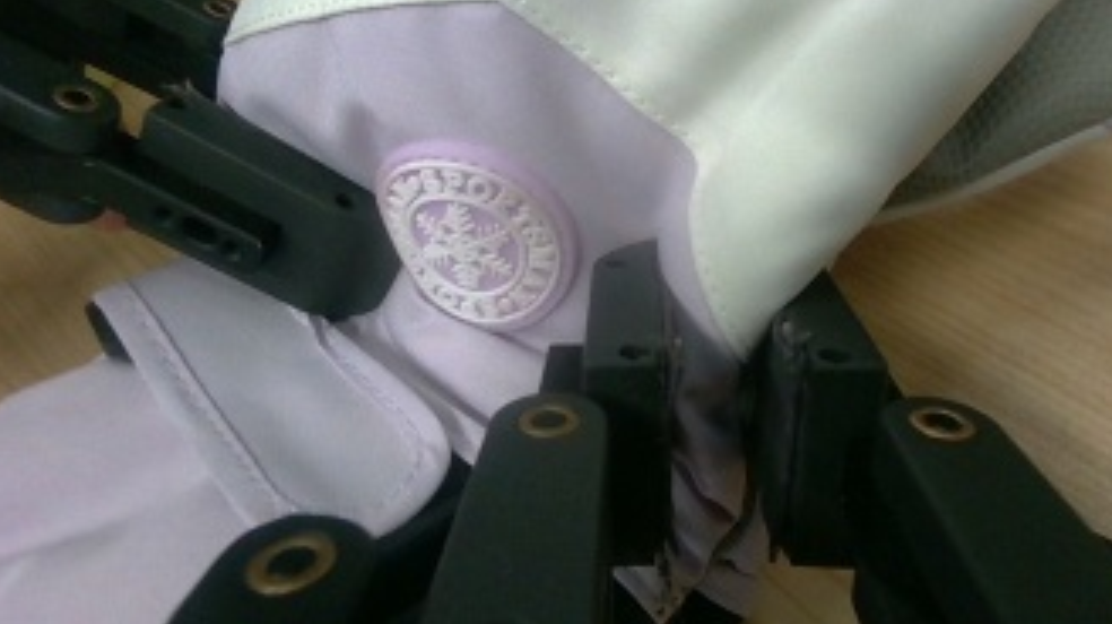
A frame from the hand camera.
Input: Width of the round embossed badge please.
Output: 2.7 cm.
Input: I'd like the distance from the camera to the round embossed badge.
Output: 9.1 cm.
